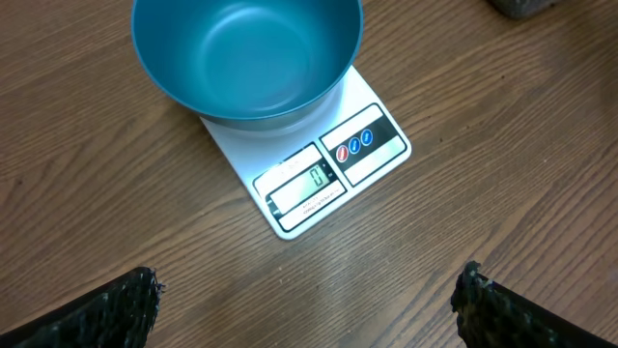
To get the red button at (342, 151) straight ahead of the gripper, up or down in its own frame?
Down.

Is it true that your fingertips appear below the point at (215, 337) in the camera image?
No.

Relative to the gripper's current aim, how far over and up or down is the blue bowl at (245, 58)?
Left: 5.9 cm / up: 4.2 cm.

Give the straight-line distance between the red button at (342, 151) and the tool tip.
20.5 cm.

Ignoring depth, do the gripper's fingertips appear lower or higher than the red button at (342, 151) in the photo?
Lower.

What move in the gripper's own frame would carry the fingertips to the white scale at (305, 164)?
Left: 0.4 cm / down: 4.5 cm / forward: 18.9 cm.

